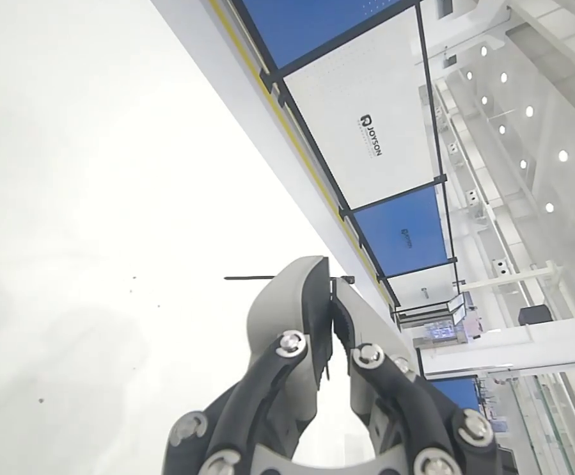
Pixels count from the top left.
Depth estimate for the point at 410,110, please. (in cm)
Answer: 212.2
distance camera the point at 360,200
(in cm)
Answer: 275.3
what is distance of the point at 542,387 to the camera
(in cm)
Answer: 328.7
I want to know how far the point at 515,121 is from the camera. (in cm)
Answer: 461.7
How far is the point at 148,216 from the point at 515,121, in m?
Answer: 6.122
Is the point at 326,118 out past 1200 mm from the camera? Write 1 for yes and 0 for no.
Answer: 1
